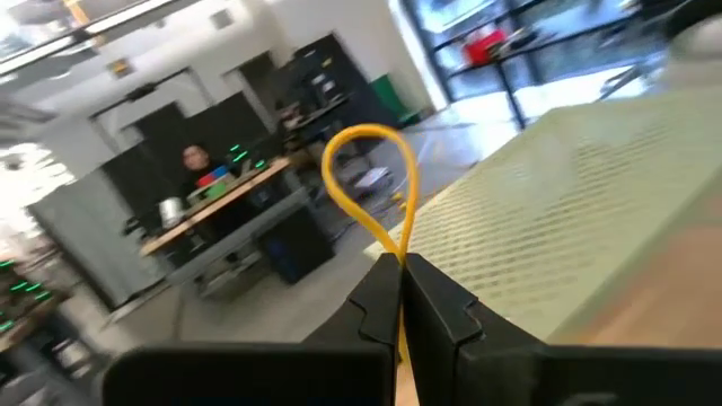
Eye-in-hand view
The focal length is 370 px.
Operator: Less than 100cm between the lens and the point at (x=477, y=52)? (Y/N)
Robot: N
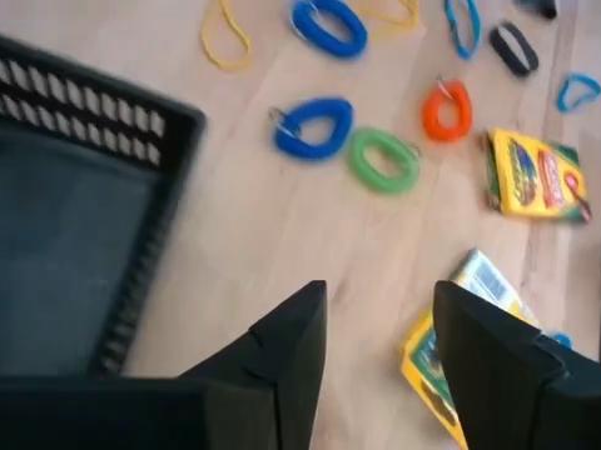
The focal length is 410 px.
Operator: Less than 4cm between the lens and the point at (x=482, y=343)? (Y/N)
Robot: N
